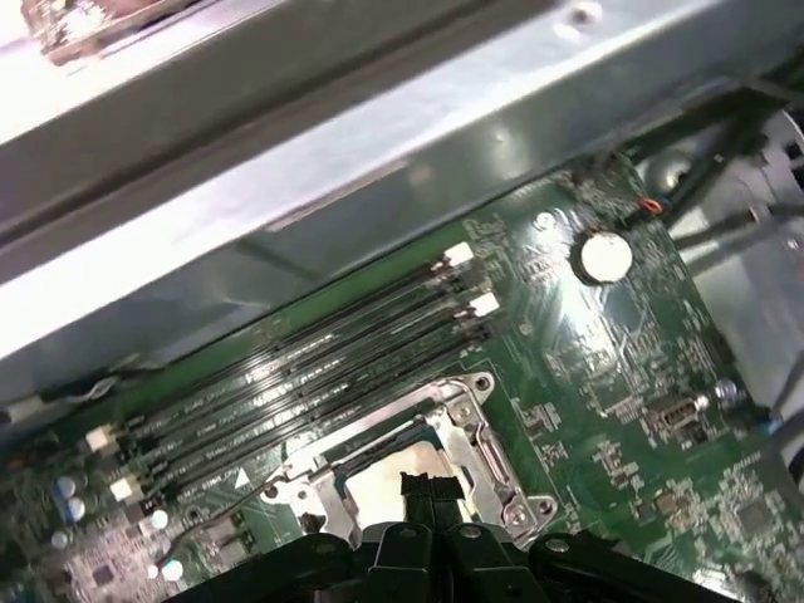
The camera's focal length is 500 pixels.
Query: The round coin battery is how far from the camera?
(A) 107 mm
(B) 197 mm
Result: (B) 197 mm
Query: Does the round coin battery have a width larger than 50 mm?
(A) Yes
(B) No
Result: (B) No
